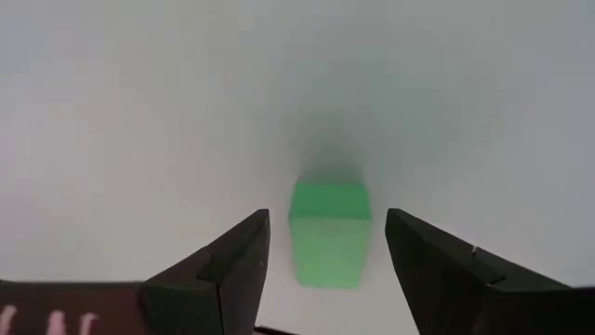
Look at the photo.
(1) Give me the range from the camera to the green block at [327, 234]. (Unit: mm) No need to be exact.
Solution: Looks like 121 mm.
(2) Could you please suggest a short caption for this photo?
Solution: Green block between gripper jaws
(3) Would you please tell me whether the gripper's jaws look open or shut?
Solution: The gripper's jaws look open, with a gap between their tips.
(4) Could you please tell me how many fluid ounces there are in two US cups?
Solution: There are 16 US fluid ounces in two US cups.
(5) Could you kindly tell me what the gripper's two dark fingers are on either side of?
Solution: The gripper's two dark fingers are on either side of a green block.
